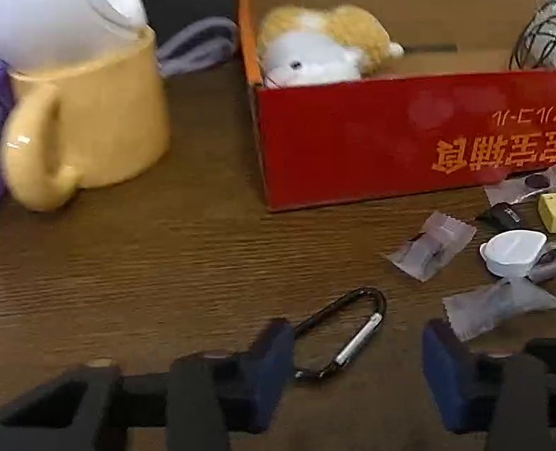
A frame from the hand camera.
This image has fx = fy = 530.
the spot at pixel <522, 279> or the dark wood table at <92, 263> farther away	the dark wood table at <92, 263>
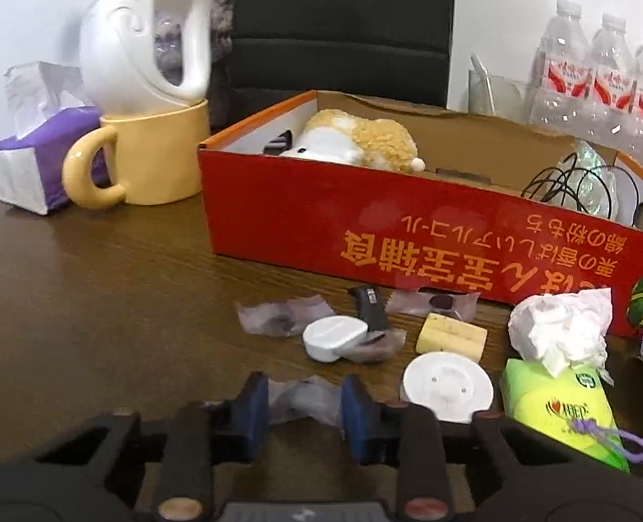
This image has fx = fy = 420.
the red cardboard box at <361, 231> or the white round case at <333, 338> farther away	the red cardboard box
